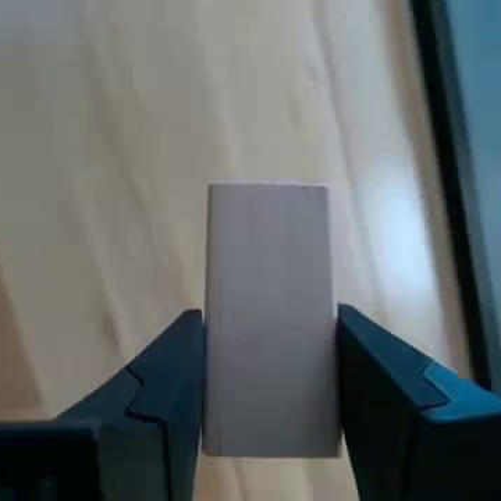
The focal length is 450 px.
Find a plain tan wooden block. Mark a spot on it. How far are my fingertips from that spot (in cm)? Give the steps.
Where the fingertips would meet: at (265, 328), depth ≈ 10.9 cm
Plain tan wooden block: at (270, 405), depth ≈ 9.4 cm
Ahead = object depth - fingertip depth = 9.4 - 10.9 = -1.5 cm
Right of the fingertips ≈ 0.0 cm
Down from the fingertips ≈ 1.4 cm
Total distance = sqrt(ahead^2 + right^2 + down^2) = sqrt((-1.5)^2 + 0.0^2 + 1.4^2) = 2.1 cm
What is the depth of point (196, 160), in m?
0.25
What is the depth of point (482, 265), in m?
0.38
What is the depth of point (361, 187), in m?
0.32
